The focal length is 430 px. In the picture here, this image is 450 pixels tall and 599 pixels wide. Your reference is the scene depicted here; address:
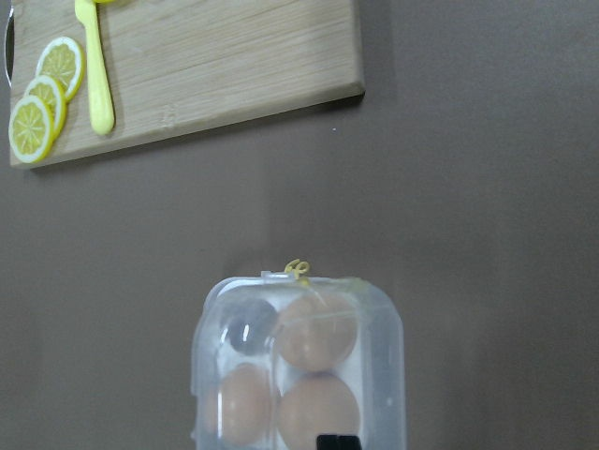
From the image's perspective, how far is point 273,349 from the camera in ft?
0.83

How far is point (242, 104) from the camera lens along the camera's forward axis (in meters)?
0.29

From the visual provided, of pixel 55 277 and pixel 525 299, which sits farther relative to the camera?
pixel 55 277

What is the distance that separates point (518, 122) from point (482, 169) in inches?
1.20

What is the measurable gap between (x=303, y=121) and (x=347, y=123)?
1.23 inches

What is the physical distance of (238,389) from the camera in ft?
0.79

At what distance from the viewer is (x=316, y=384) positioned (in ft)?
0.74

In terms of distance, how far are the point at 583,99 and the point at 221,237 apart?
9.19 inches

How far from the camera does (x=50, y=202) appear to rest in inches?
15.40

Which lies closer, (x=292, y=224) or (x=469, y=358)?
(x=469, y=358)

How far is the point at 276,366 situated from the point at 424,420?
0.09 m

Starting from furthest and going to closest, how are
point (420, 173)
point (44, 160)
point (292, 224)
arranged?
point (44, 160), point (292, 224), point (420, 173)

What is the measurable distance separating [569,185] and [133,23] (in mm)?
322

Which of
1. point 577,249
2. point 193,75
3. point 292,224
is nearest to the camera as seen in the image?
point 577,249

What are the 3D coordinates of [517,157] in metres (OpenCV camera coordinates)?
(0.117, -0.035, 0.234)

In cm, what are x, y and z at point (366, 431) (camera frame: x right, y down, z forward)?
(3.5, 11.0, 22.9)

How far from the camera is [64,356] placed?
0.37 meters

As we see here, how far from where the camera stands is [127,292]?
346 millimetres

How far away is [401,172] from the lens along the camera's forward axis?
0.852 feet

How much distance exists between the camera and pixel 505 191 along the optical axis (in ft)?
0.77

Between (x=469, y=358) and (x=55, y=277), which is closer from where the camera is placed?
(x=469, y=358)

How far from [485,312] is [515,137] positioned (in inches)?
3.81

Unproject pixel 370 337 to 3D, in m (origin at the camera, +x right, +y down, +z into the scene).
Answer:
(0.038, 0.062, 0.238)
